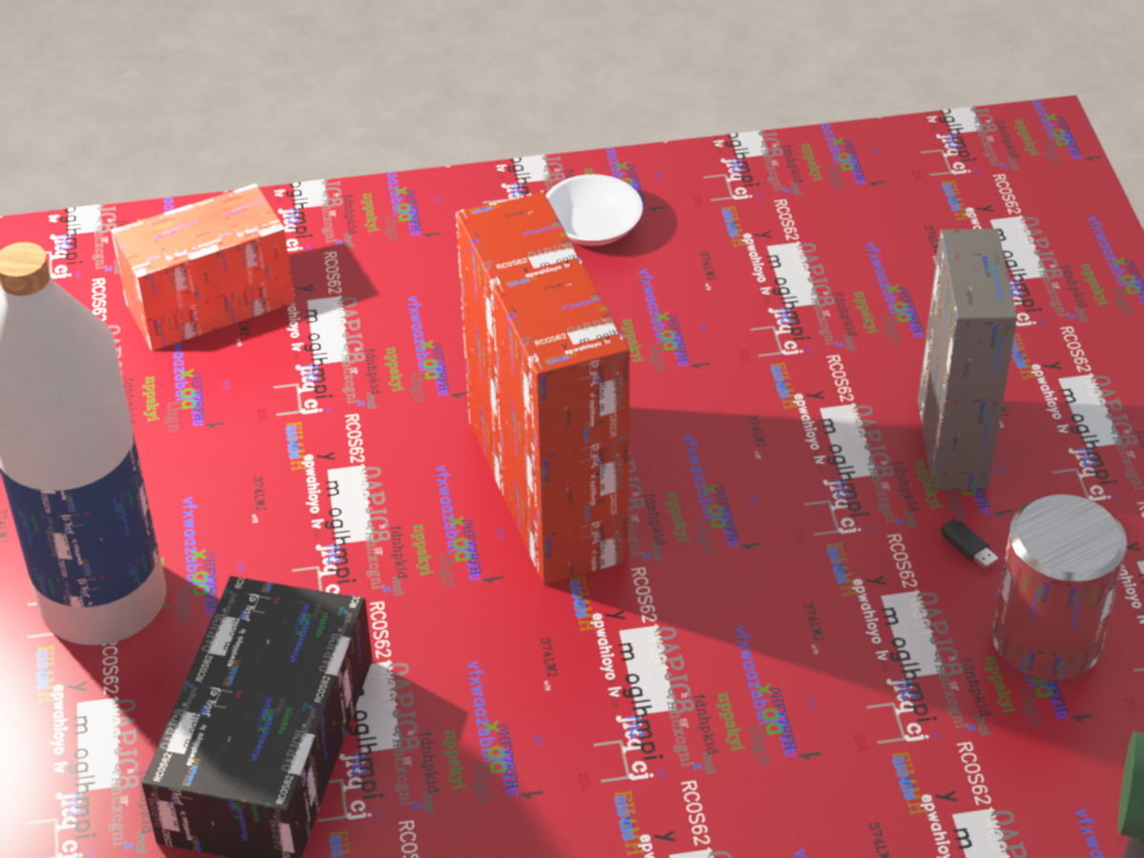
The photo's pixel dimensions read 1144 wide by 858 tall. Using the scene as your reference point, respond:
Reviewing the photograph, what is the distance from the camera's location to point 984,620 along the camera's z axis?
63.09 inches

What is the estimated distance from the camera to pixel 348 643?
4.962ft

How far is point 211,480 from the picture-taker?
1701 mm

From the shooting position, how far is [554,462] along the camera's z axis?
154.4cm

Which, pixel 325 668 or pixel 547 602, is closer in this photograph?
pixel 325 668

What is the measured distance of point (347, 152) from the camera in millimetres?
3436

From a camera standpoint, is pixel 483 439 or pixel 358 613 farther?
pixel 483 439

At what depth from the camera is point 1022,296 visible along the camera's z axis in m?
1.824

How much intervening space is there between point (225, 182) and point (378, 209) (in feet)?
5.041

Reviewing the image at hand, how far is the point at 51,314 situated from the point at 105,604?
0.240 meters

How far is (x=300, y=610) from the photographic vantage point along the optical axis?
60.28 inches

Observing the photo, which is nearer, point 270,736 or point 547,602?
point 270,736

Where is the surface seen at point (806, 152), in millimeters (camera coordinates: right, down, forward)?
(194, -228, 1947)

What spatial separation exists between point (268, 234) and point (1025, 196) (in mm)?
610

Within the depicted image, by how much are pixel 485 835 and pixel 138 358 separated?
51.1cm

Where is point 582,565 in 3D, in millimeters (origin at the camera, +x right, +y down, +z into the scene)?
(7, 94, 1628)

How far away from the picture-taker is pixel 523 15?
3.659m

